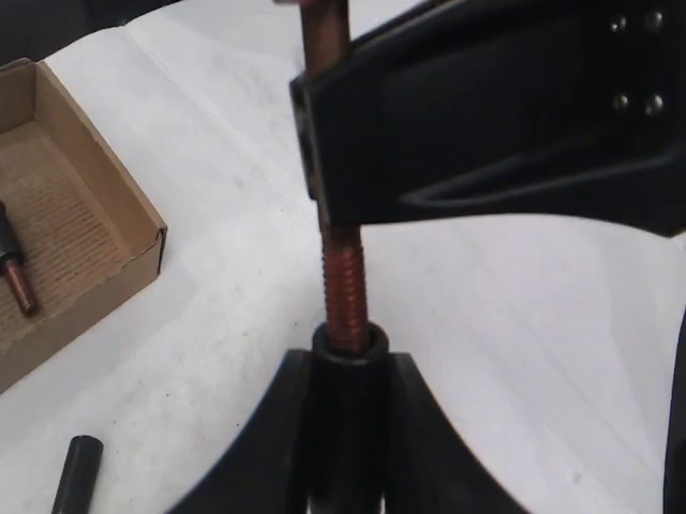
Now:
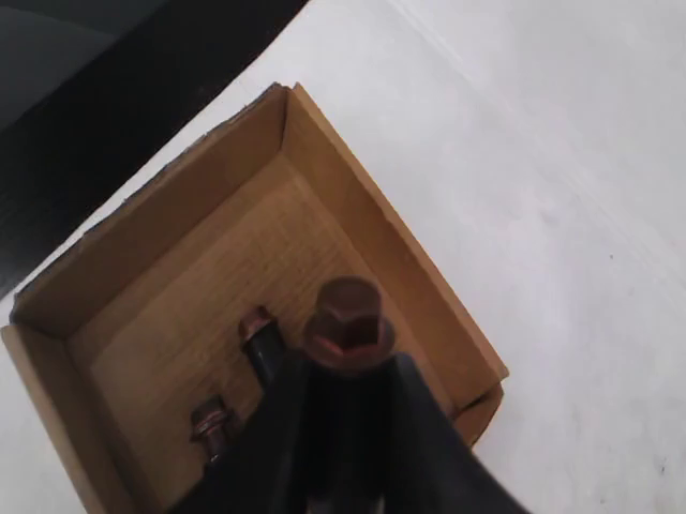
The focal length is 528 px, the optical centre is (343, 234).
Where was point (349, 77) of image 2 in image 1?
[104, 89]
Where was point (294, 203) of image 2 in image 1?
[38, 151]
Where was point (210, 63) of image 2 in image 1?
out of view
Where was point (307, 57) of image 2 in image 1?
[74, 74]
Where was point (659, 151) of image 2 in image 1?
hidden
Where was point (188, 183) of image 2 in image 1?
out of view
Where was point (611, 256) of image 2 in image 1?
[280, 207]
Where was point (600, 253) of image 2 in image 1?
[272, 205]
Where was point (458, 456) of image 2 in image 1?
on the gripper
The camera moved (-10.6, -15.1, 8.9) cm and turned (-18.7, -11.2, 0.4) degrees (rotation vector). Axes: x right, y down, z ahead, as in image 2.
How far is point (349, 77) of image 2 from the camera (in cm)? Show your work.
Match in image 1: (104, 89)
Lens distortion: small
Corrected for the turn = (104, 89) rotated by (18.7, 11.2, -0.4) degrees = (192, -102)
Shift in y = -102 - 77 = -179 px
Pixels from centre = -102 - 234 = -336 px
Depth = (focal length · move down - pixels from centre · move ahead) / shift = (528 · (-15.1) - (-336) · 8.9) / (-179) = (-7972.8 - (-2990.4)) / (-179) = -4982.4 / (-179) = 27.8 cm
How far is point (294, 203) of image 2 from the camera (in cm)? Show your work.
Match in image 1: (38, 151)
Lens distortion: small
Corrected for the turn = (38, 151) rotated by (18.7, 11.2, -0.4) degrees = (139, -23)
Shift in y = -23 - 203 = -226 px
Pixels from centre = -23 - 234 = -257 px
Depth = (focal length · move down - pixels from centre · move ahead) / shift = (528 · (-15.1) - (-257) · 8.9) / (-226) = (-7972.8 - (-2287.3)) / (-226) = -5685.5 / (-226) = 25.2 cm
